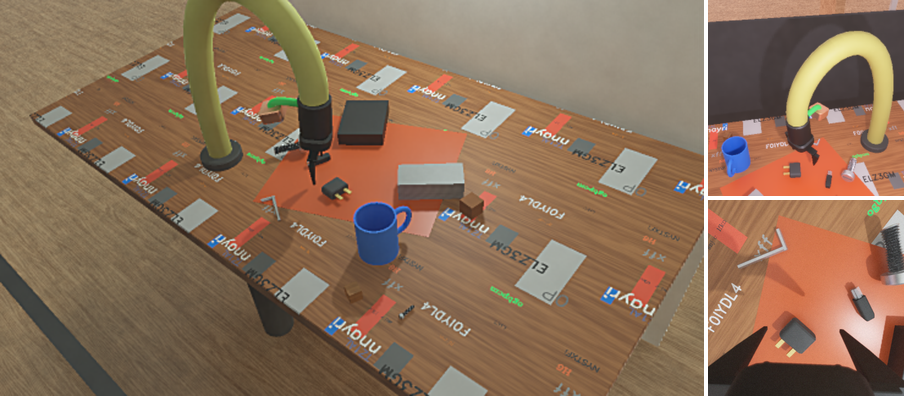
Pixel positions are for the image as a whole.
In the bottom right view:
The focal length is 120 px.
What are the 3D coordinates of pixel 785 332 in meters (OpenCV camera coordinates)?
(-0.028, 0.047, 0.167)

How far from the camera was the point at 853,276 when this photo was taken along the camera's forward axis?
0.18 meters

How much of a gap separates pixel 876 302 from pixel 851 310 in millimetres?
38

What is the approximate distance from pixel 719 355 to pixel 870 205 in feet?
1.00

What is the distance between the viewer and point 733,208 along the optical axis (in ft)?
0.51

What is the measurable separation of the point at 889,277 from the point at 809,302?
0.10m

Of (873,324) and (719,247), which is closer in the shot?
(719,247)

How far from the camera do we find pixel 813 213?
162 mm

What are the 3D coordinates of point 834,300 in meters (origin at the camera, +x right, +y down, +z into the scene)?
(0.042, 0.004, 0.183)

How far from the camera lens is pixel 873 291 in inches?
7.19

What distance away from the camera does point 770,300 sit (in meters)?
0.18

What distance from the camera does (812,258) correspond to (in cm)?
17.1

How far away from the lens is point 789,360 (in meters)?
0.20

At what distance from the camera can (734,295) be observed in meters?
0.18

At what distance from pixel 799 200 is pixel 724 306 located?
6.96 inches

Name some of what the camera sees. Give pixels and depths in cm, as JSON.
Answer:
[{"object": "plug", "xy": [862, 304], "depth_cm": 17.1}, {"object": "charger", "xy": [796, 337], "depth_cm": 16.8}, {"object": "bolt", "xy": [895, 259], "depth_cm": 15.0}, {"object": "hex key", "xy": [767, 254], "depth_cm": 16.2}]
